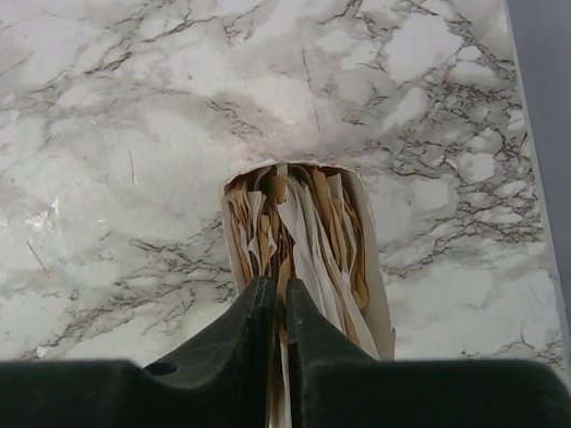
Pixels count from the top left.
In this picture, how far from the camera is the surface at (348, 244)? Tell me briefly. Answer: Around 176 mm.
In this picture, how far from the camera is the surface at (333, 97)? Tell me briefly. Answer: Around 293 mm.
In this picture, how far from the camera is the surface at (221, 305)? Tell me briefly. Answer: Around 296 mm.
